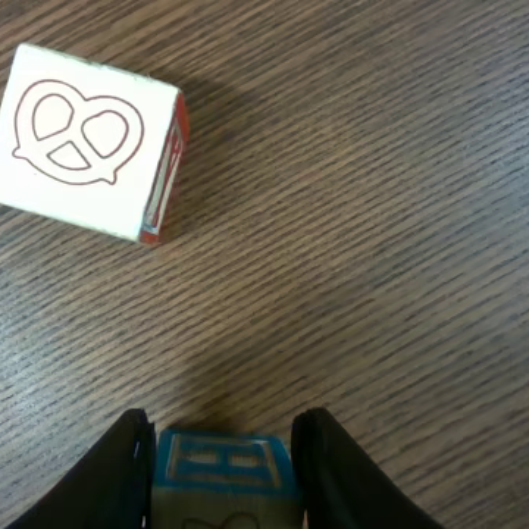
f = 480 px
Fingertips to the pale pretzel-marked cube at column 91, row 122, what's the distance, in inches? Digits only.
2.6
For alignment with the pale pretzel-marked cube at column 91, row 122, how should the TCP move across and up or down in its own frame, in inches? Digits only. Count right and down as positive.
(-0.9, -2.3)
